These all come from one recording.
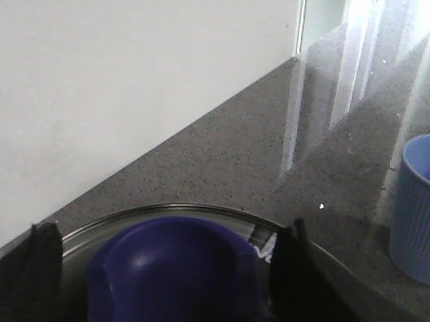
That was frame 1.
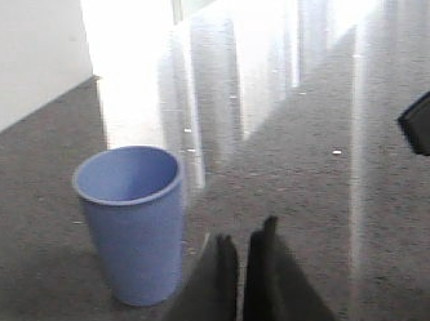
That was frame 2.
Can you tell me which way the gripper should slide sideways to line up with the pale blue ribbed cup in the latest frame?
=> left
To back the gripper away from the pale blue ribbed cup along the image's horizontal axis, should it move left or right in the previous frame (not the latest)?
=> left
